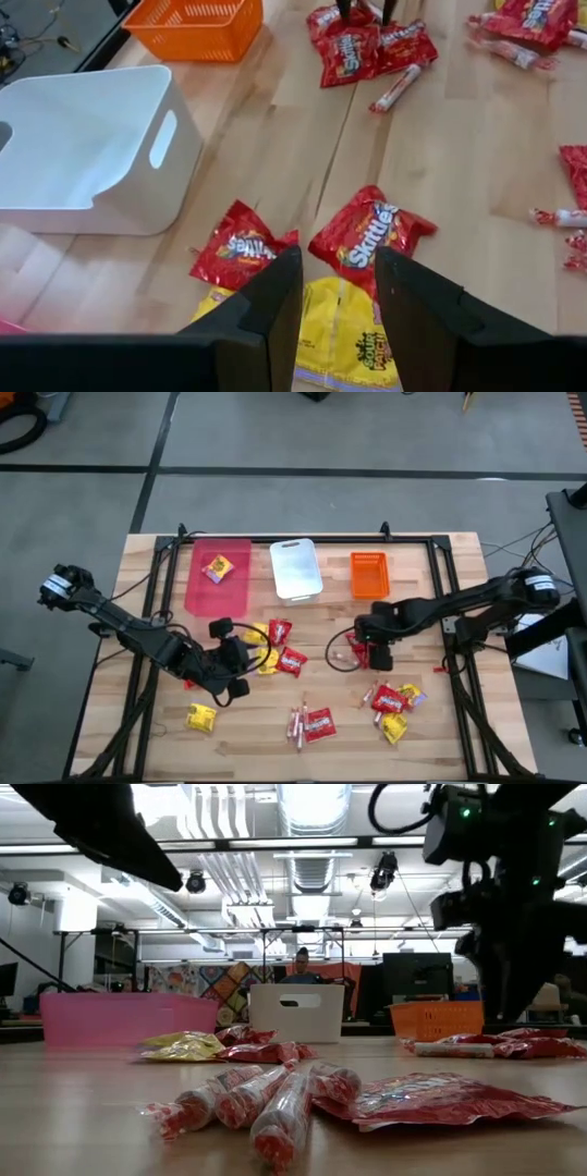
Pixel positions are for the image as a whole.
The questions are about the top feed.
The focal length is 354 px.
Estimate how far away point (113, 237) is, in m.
0.327
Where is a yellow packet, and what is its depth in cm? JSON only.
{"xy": [338, 338], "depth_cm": 23.1}
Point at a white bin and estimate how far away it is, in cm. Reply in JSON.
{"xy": [65, 153], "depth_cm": 38.7}
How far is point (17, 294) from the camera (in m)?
0.313
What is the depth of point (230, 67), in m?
0.428
